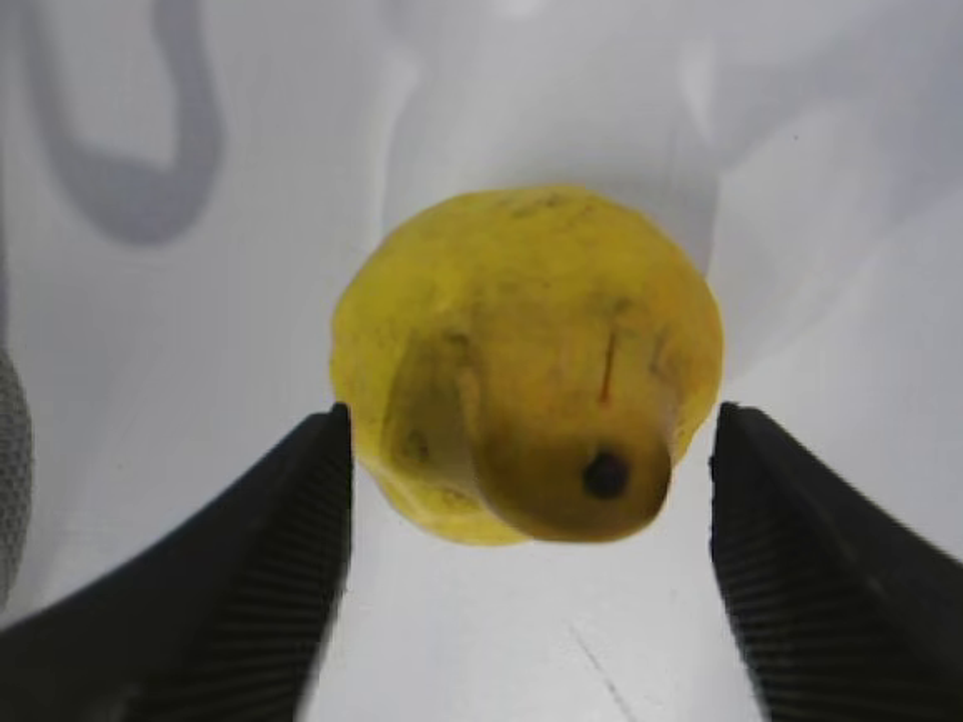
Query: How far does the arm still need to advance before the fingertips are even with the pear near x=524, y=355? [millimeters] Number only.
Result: 8
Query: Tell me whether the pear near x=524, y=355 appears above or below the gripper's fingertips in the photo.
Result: Above
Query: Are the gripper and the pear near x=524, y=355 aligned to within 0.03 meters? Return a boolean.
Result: True
